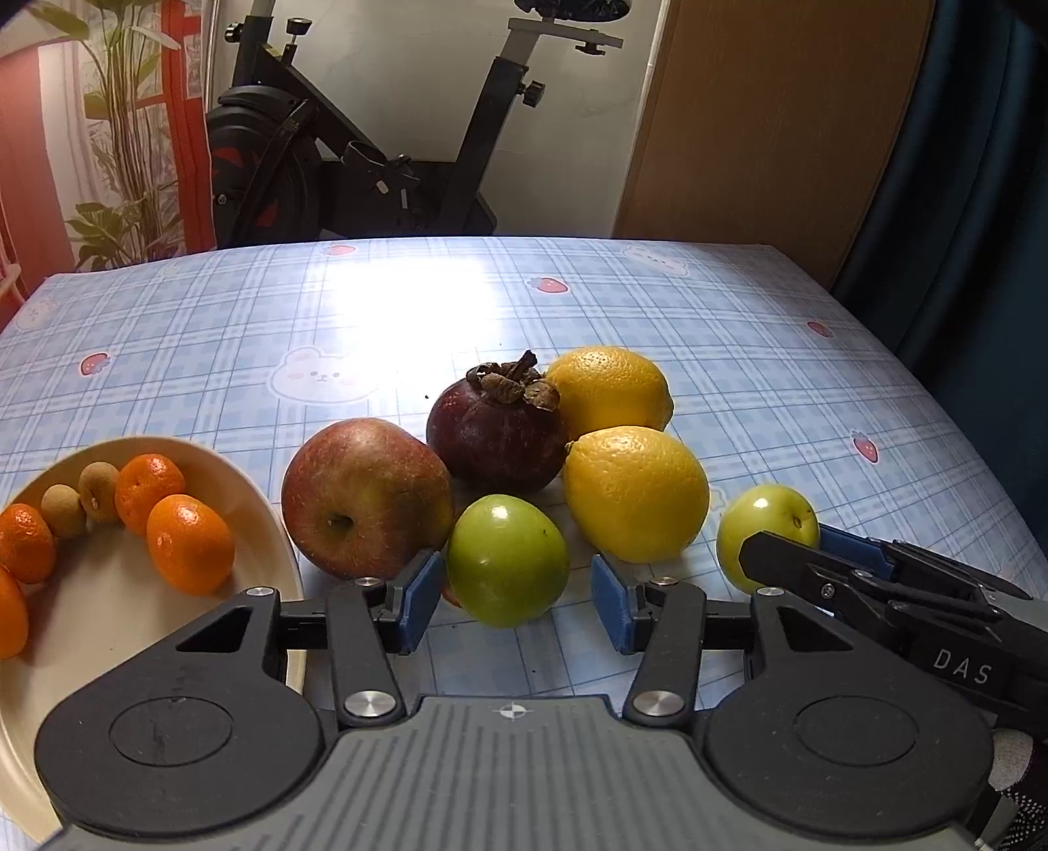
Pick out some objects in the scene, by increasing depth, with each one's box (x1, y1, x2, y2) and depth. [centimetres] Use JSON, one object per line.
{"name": "small orange mandarin", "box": [145, 494, 235, 595], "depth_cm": 15.0}
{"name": "red apple", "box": [282, 418, 454, 579], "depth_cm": 15.6}
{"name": "brown longan", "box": [77, 462, 119, 524], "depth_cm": 16.2}
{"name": "small orange mandarin", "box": [114, 453, 186, 535], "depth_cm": 16.5}
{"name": "yellow lemon", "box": [563, 426, 710, 562], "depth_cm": 18.1}
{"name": "yellow lemon", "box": [546, 346, 673, 439], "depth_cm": 21.9}
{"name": "black exercise bike", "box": [206, 0, 630, 248], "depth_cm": 85.7}

